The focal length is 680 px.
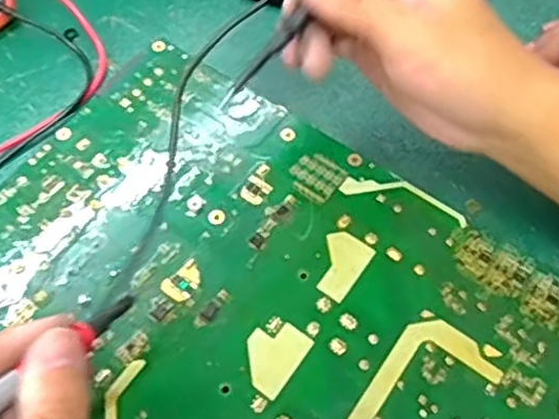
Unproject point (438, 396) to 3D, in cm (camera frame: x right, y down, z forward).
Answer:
(7.1, 8.2, 31.0)

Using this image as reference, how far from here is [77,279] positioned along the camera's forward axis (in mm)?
338

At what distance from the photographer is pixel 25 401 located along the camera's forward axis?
238 millimetres

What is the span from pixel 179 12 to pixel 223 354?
0.249m

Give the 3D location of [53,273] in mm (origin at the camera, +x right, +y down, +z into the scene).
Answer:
(-111, 30, 340)

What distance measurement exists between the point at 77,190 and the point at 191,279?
0.081 metres

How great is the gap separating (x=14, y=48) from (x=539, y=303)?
1.177 feet

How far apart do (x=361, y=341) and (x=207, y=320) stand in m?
0.073

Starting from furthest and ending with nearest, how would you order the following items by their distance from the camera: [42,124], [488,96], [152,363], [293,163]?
[42,124], [293,163], [152,363], [488,96]

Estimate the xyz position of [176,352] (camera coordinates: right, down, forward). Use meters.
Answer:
(-0.047, 0.065, 0.321)

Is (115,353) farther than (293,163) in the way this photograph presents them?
No

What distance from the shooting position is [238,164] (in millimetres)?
365

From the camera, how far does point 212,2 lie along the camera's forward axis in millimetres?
460

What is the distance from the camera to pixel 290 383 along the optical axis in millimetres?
314

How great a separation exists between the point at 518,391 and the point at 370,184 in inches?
4.72

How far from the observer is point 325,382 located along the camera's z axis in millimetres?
315

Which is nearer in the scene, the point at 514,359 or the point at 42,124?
the point at 514,359

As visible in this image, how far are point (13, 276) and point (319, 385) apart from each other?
0.519 feet

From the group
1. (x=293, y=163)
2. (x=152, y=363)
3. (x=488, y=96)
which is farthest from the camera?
(x=293, y=163)

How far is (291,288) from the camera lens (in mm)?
334

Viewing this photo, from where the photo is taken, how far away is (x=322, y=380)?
0.315m

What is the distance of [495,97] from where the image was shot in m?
0.290
